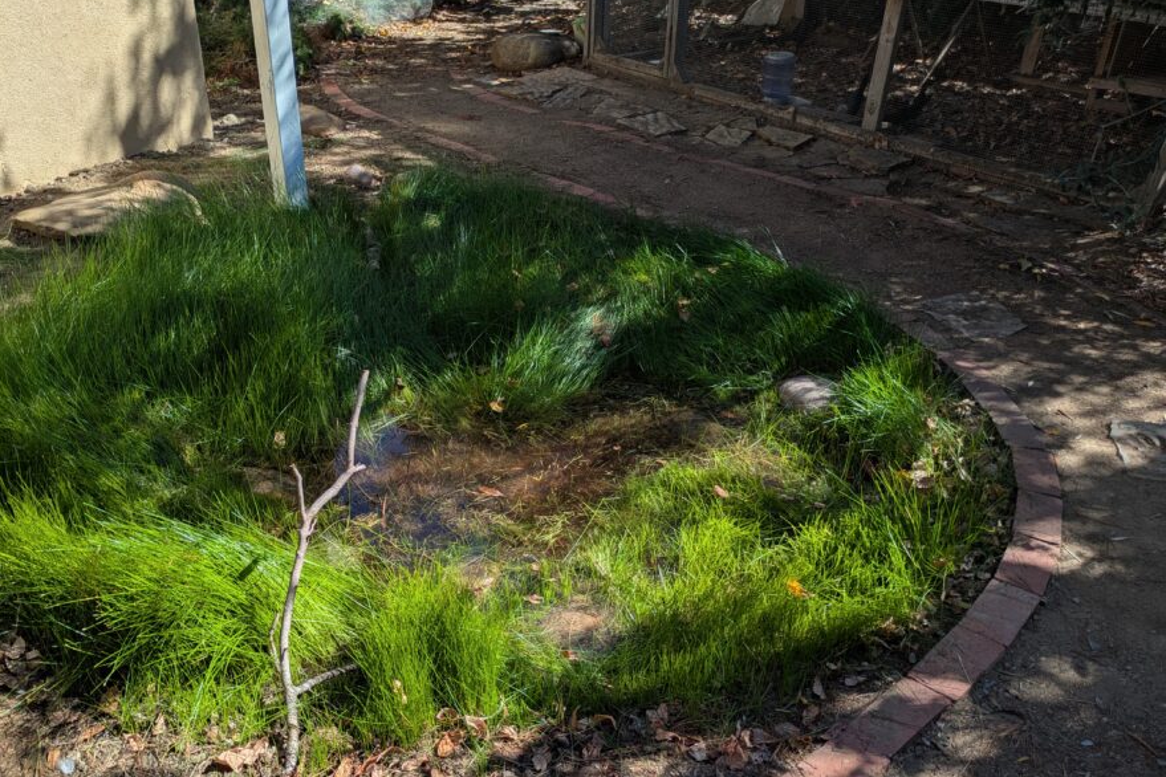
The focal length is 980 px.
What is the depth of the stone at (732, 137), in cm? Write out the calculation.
Opposite edges: (705, 133), (750, 139)
True size ≈ 23.5 cm
Size in the image = √((750 - 705)² + (139 - 133)²) = 45 px
Depth = focal length · true size / size in the image = 980 · 23.5 / 45 = 511.8 cm
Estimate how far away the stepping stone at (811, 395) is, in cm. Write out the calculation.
Opposite edges: (777, 390), (836, 396)
True size ≈ 16.6 cm
Size in the image = √((836 - 777)² + (396 - 390)²) = 59 px
Depth = focal length · true size / size in the image = 980 · 16.6 / 59 = 275.7 cm
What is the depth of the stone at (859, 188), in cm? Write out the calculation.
Opposite edges: (830, 182), (888, 183)
True size ≈ 26.7 cm
Size in the image = √((888 - 830)² + (183 - 182)²) = 58 px
Depth = focal length · true size / size in the image = 980 · 26.7 / 58 = 451.1 cm
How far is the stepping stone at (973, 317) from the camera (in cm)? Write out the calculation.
Opposite edges: (929, 299), (1013, 335)
True size ≈ 29.5 cm
Size in the image = √((1013 - 929)² + (335 - 299)²) = 91 px
Depth = focal length · true size / size in the image = 980 · 29.5 / 91 = 317.7 cm
